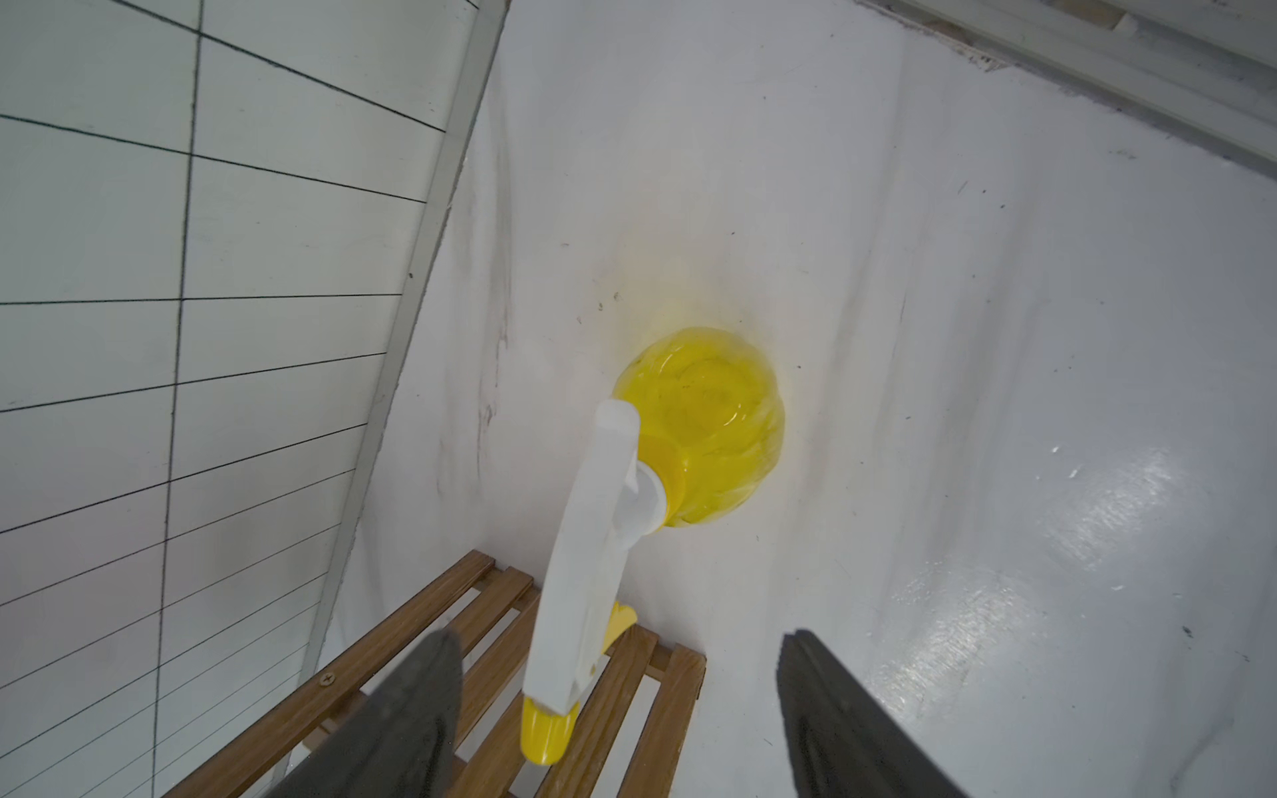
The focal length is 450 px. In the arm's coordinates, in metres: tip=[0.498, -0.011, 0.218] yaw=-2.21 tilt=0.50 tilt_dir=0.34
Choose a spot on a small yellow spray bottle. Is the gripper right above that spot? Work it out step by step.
Small yellow spray bottle: at (689, 425)
Where the gripper would land: (722, 490)
Gap right in the picture ~ -0.014 m
Gap up in the picture ~ 0.024 m
Picture right, in the arm's axes = (cos(yaw), sin(yaw)) = (cos(-2.21), sin(-2.21)) = (-0.597, -0.803)
Picture up, in the arm's axes = (-sin(yaw), cos(yaw)) = (0.803, -0.597)
Move = gap right * picture right + gap up * picture up = -0.014 * (-0.597, -0.803) + 0.024 * (0.803, -0.597) = (0.028, -0.003) m
Target = tip + move = (0.498, -0.011) + (0.028, -0.003) = (0.526, -0.014) m
Length of the move = sqrt(0.028**2 + (-0.003)**2) = 0.028 m
Lined up (within 0.02 m)? 0.028 >= 0.02, so no
